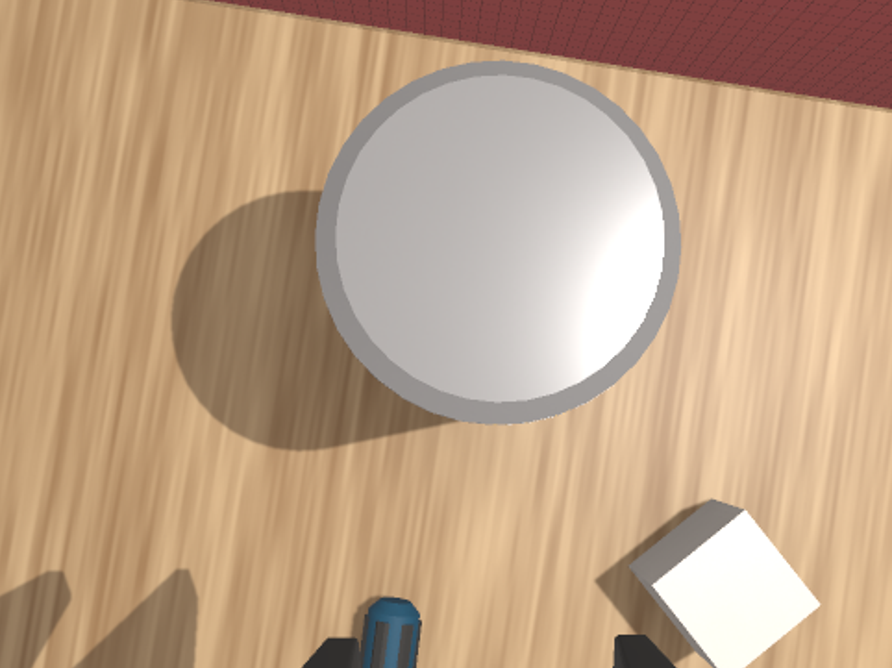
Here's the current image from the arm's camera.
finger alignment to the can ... right by 0.003 m; up by 0.011 m
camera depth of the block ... 0.266 m
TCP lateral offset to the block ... right by 0.066 m
